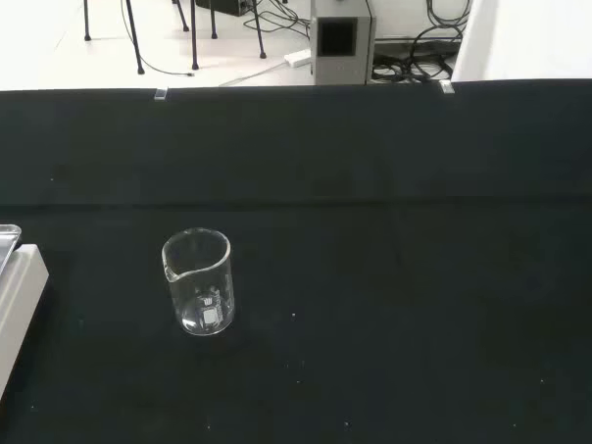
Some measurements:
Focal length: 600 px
I want to know how far point (244, 193) is from point (572, 281). Answer in inches. No need to be exact. Number only.

17

Looking at this photo, what's the depth of point (478, 138), in inches? No need to be exact. Number only.

36

What's farther from the viewpoint: point (572, 281) or point (155, 69)?

point (155, 69)

Is point (63, 78) nearer to the camera than point (244, 193), or the other way round?

point (244, 193)

Does point (413, 231) fall at a range of less than 60 inches from the camera? Return a boolean.

True

Camera-to-point (339, 193) range, in inches? No need to be exact. Number only.

32

Distance between point (413, 231) and point (478, 138) please
Answer in inches. No need to be exact. Number only.

10

